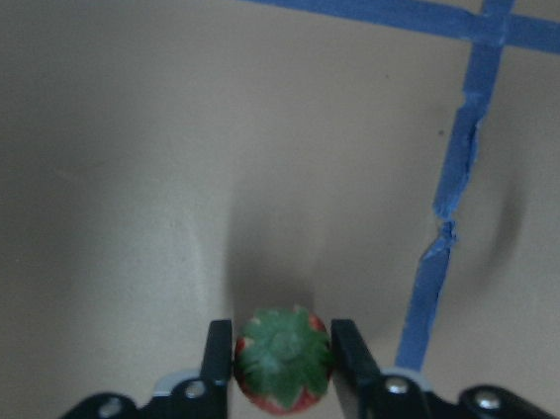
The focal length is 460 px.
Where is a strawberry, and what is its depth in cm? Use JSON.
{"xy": [283, 359], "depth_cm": 13.5}
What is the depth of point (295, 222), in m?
0.156
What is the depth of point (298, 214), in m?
0.156
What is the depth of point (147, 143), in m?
0.155
